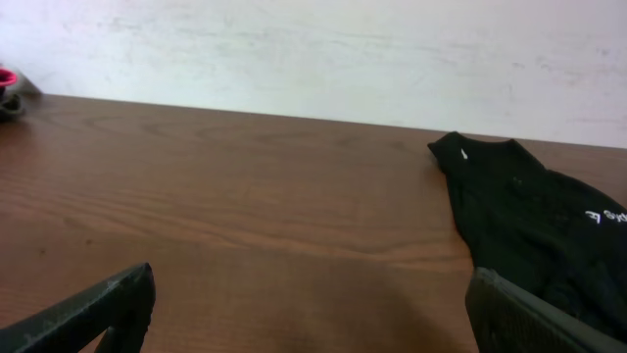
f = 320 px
how far is the T-shirt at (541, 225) in front of gripper along the direction its pointing
In cm, please. Number only.
Answer:
22.4
Test item: indicate whether the T-shirt is located left or right of the gripper.
Answer:
right
